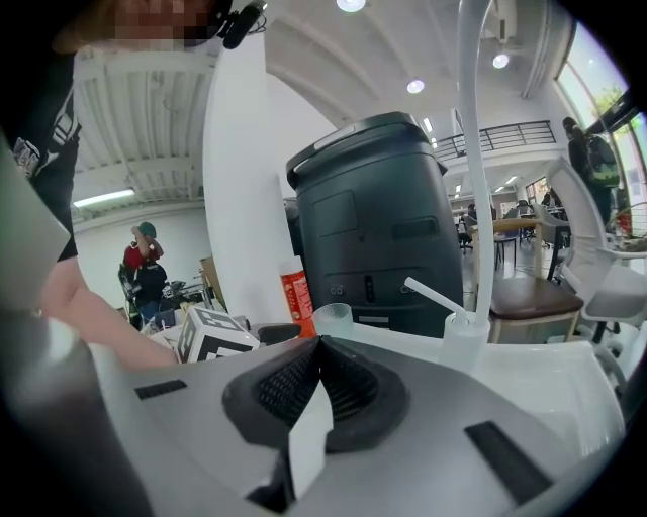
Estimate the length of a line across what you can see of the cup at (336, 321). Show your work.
Physical size ≈ 7.3 cm
Edges: (313, 321), (352, 321)
Size in the image = 352 − 313 = 39 px
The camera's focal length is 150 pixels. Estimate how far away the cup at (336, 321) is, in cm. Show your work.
Distance from the camera = focal length × physical size ÷ size in the image = 150 × 7.3 ÷ 39 = 28.1 cm
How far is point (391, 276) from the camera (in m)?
0.407
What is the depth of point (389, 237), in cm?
39.5
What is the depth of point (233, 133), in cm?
37.2
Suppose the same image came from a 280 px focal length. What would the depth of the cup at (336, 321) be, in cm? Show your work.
Distance from the camera = focal length × physical size ÷ size in the image = 280 × 7.3 ÷ 39 = 52.4 cm
